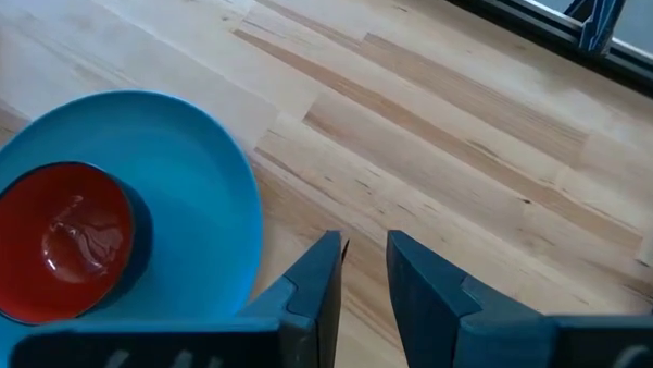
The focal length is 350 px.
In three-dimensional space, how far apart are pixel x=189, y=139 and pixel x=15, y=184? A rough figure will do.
approx. 14 cm
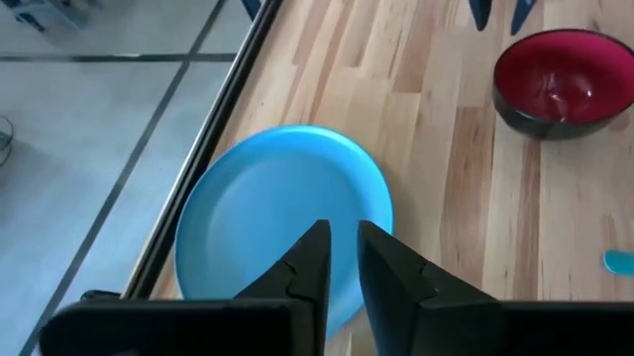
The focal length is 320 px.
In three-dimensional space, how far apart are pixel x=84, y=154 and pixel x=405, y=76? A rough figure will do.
approx. 228 cm
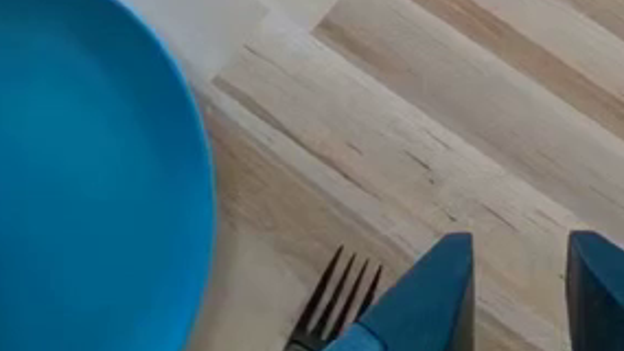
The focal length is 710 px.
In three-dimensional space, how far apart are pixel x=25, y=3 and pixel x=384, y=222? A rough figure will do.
approx. 21 cm
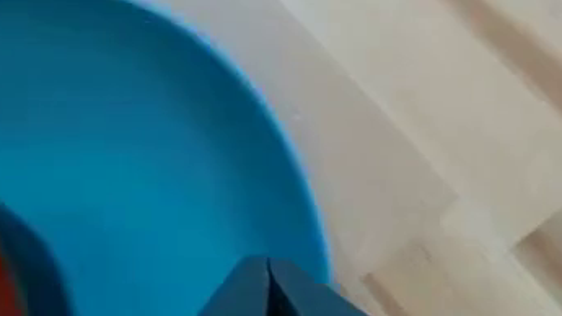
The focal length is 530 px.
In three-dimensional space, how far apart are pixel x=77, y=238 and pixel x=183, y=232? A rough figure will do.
approx. 5 cm
